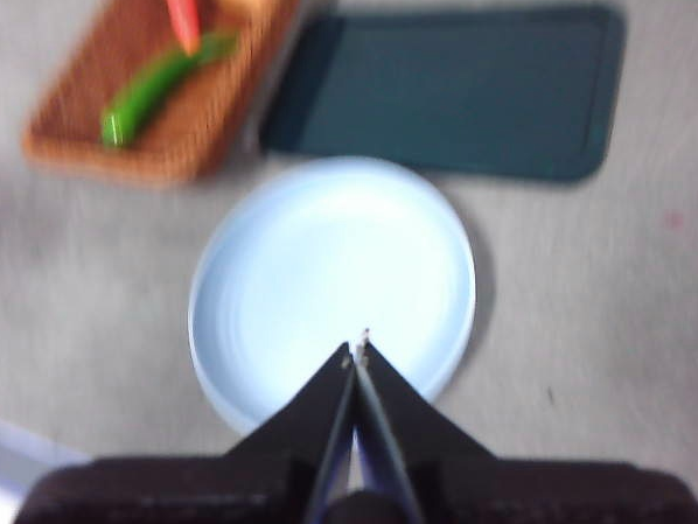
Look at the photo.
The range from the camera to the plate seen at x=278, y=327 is 37.6 cm.
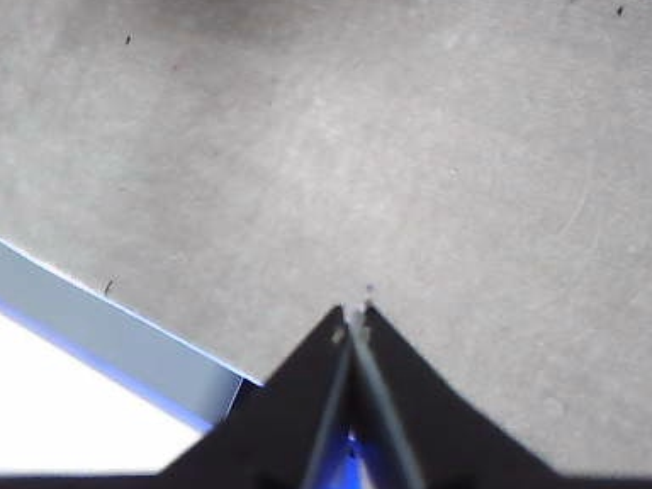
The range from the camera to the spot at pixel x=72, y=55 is 50.7 cm.
